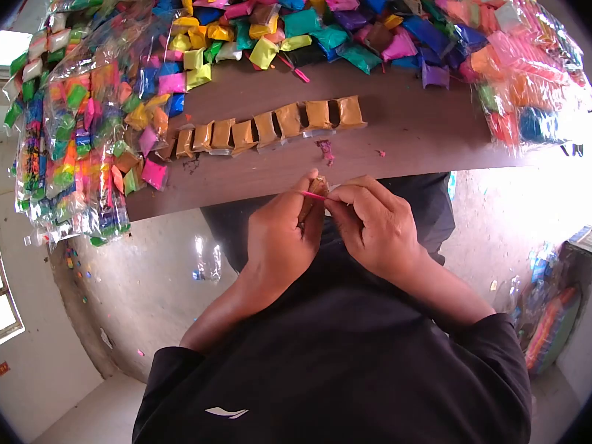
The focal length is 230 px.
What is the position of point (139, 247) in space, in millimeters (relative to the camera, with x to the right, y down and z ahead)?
(-1082, 178, 1296)

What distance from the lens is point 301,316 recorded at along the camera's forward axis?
0.275 meters

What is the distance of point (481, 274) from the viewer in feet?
3.242

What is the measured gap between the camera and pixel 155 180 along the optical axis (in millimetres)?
423

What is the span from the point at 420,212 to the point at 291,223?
0.296m

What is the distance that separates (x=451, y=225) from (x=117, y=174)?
0.761m

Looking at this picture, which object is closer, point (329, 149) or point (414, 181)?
point (329, 149)

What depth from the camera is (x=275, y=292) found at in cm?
27.0

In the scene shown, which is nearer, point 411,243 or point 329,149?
point 411,243

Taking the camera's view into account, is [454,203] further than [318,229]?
Yes

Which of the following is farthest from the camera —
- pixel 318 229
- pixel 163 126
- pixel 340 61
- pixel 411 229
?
pixel 163 126

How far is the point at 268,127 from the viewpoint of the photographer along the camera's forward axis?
355 millimetres

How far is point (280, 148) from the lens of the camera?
1.247ft

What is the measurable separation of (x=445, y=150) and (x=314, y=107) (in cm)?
24.9

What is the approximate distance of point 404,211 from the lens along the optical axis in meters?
0.211

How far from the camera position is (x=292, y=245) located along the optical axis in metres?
0.240

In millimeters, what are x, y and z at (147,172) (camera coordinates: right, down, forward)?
(-333, -110, 423)

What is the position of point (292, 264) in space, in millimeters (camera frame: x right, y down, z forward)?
(-4, 47, 248)

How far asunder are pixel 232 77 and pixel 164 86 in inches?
5.88

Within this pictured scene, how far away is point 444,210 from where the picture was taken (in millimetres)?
399

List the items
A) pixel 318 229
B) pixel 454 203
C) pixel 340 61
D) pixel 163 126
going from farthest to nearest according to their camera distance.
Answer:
pixel 454 203 > pixel 163 126 > pixel 340 61 > pixel 318 229

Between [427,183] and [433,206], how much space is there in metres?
0.050

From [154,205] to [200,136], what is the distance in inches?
8.11
